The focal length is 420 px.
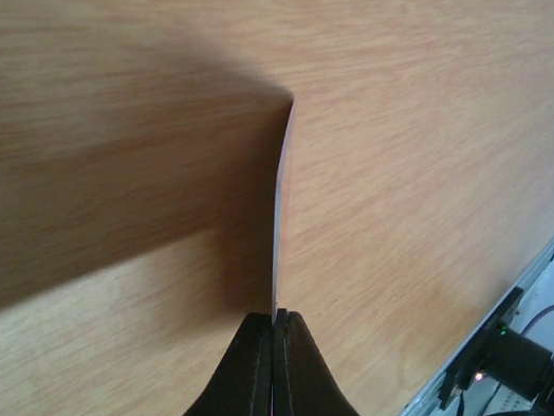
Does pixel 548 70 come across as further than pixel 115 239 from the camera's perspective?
Yes

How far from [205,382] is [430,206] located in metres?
0.147

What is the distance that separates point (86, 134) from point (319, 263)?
0.351 ft

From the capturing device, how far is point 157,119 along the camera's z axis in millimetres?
89

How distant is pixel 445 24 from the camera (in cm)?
15.8

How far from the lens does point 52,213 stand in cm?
8.1

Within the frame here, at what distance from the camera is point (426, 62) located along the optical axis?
6.29 inches

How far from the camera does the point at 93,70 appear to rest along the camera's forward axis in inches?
2.97

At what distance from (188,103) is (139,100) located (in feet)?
0.040

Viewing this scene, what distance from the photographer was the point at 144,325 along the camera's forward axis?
112mm

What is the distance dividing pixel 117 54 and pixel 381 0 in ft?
0.283

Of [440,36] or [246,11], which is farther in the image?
[440,36]

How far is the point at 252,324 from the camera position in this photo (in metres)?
0.086

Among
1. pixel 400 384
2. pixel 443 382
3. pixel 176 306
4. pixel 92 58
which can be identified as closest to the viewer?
pixel 92 58

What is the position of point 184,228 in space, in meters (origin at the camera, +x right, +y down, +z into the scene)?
(-0.024, 0.005, 0.108)

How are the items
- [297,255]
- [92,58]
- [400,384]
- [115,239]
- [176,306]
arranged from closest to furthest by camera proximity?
[92,58], [115,239], [176,306], [297,255], [400,384]

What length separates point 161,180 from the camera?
3.80 inches

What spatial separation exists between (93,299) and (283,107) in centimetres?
6.9

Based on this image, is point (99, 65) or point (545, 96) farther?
point (545, 96)

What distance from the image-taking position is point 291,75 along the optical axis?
11.2 centimetres

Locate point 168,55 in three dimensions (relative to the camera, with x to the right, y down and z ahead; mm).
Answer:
(-23, -32, 84)

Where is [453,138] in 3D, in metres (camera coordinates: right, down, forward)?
(0.088, -0.035, 0.208)

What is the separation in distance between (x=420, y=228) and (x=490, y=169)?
8.7 centimetres
